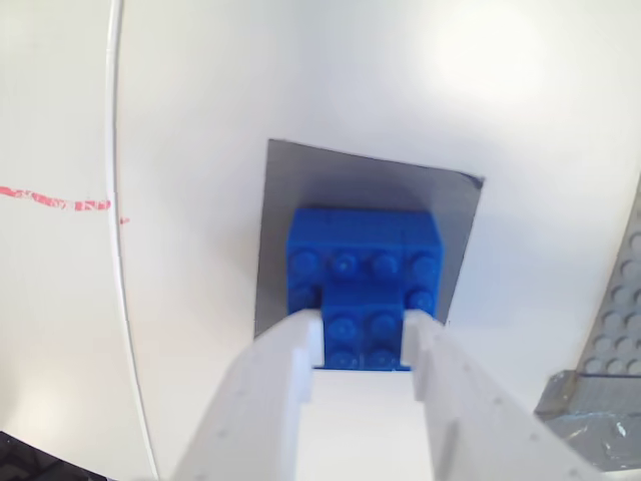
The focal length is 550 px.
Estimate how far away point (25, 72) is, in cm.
12.3
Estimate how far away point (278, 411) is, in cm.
7.8
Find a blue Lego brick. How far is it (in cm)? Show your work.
Pixel: (366, 266)
Edge pixels: (287, 287), (436, 291)
Size in the image = √((436 - 287)² + (291 - 287)²) = 149 px
Real size ≈ 3.2 cm
Distance from the camera = focal length × real size / size in the image = 550 × 3.2 / 149 = 11.8 cm
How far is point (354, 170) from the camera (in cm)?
12.8
